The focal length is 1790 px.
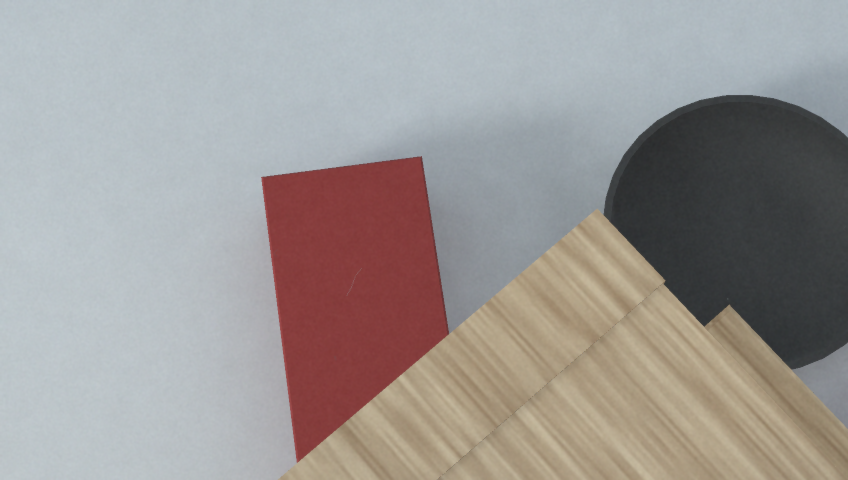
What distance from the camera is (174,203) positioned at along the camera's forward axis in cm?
72.2

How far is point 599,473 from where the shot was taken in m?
0.280

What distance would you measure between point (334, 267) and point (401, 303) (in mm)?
29

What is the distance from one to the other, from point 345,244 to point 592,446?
40.0 cm

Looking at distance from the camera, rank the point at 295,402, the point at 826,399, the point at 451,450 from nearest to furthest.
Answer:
the point at 451,450, the point at 295,402, the point at 826,399

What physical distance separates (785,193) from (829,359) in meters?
0.069

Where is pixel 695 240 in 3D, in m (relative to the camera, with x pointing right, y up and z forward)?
(0.109, 0.000, 0.717)

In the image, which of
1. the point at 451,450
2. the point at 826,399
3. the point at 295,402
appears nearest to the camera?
the point at 451,450

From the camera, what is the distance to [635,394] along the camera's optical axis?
0.283 m

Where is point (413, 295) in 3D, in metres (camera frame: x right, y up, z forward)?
(-0.004, -0.021, 0.670)

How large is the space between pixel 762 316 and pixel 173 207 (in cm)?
23.9

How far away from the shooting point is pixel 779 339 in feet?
2.295

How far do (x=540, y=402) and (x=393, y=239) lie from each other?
39.6cm

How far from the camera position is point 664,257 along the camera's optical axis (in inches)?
28.13

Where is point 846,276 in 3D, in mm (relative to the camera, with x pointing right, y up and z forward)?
(167, -14, 706)

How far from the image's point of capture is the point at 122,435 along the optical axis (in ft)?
2.273

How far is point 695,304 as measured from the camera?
709 mm

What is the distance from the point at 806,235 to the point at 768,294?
3.0 centimetres

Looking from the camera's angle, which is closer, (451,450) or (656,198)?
(451,450)

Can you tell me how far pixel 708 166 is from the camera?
72.4 cm

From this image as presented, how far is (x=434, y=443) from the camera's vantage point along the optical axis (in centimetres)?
28.0
